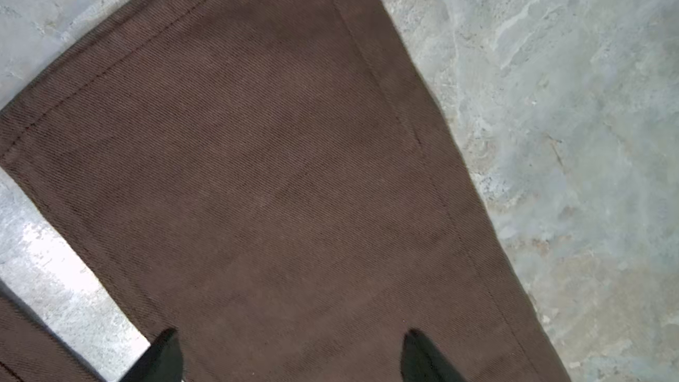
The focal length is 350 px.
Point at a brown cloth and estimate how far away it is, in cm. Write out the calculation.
Pixel: (230, 147)
Opposite edges: (130, 319), (460, 159)
Size in pixels = √((460 − 130)² + (319 − 159)²) = 367 px
Real size ≈ 22.7 cm
Depth = focal length × real size / size in pixels = 350 × 22.7 / 367 = 21.6 cm
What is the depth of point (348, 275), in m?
0.232
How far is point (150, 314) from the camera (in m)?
0.213
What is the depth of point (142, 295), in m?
0.210
